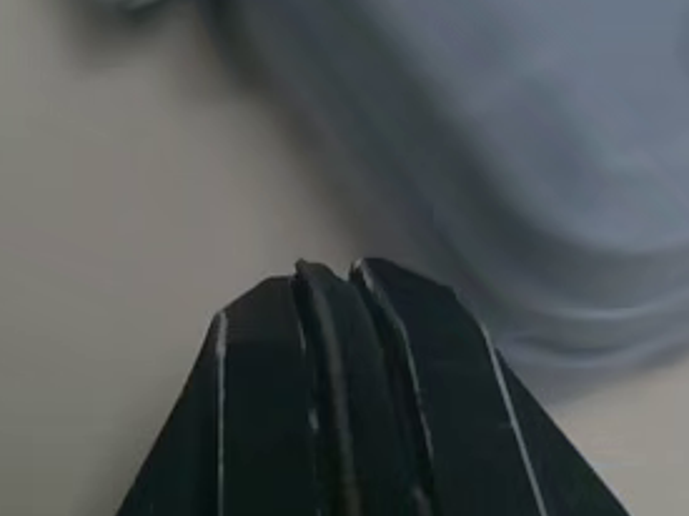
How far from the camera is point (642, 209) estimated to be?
0.099 m

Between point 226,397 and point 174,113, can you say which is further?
point 174,113

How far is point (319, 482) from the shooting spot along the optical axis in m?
0.064

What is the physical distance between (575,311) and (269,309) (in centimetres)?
3.8

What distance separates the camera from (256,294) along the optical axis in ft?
0.269

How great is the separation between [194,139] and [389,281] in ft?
0.256

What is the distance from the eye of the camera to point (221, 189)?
0.147m

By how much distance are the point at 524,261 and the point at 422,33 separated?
0.087 feet

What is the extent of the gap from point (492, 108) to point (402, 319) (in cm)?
3.4

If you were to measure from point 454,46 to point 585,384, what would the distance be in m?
0.047

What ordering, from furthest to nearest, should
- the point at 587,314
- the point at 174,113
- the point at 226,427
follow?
the point at 174,113 > the point at 587,314 > the point at 226,427

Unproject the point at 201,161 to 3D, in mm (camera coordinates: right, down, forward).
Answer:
(-22, -15, 150)

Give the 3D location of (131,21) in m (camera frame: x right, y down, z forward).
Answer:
(-0.036, -0.041, 0.165)

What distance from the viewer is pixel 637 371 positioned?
13.1cm

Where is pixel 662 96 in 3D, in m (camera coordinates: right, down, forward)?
(0.033, -0.017, 0.104)

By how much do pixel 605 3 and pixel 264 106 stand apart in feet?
0.206

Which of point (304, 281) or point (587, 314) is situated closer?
point (304, 281)

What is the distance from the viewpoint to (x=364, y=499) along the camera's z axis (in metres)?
0.063

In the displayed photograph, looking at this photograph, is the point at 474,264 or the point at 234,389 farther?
the point at 474,264

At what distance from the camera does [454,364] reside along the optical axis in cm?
7.2

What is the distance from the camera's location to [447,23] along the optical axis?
0.348 ft

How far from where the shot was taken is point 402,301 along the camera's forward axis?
0.258ft

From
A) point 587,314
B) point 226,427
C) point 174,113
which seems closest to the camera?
point 226,427
